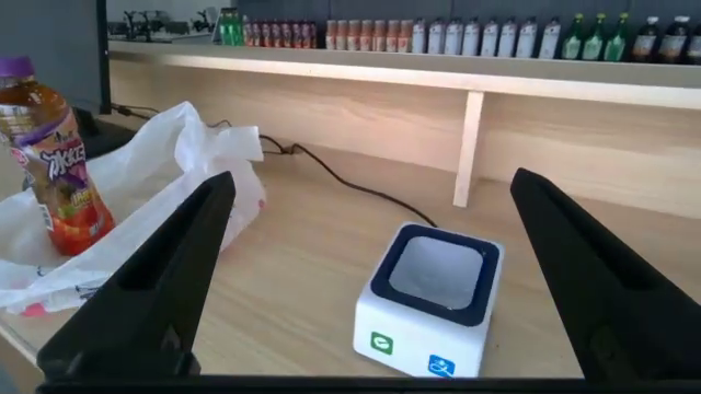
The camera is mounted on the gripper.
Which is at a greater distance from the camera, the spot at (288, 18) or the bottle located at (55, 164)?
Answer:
Probably the spot at (288, 18).
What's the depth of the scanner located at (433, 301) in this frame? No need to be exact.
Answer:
I'd say 269mm.
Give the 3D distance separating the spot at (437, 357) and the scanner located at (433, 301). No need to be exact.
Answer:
My estimate is 38mm.
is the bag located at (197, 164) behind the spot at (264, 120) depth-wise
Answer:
No.
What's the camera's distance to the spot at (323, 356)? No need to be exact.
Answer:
Estimated at 299mm.
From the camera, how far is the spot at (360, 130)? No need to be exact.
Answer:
Looks like 639mm.
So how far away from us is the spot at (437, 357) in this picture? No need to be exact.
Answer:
Close to 253mm.
